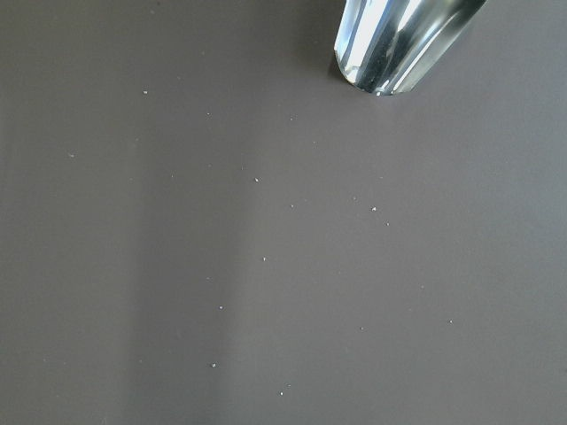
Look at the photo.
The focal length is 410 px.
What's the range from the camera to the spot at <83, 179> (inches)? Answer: 13.9 in
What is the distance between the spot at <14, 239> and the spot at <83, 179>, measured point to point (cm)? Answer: 8.6 cm
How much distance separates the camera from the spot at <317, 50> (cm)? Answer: 32.9 cm
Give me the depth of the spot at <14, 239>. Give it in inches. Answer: 14.3 in
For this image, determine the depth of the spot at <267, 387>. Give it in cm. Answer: 37.1 cm
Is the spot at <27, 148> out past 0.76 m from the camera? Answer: Nope
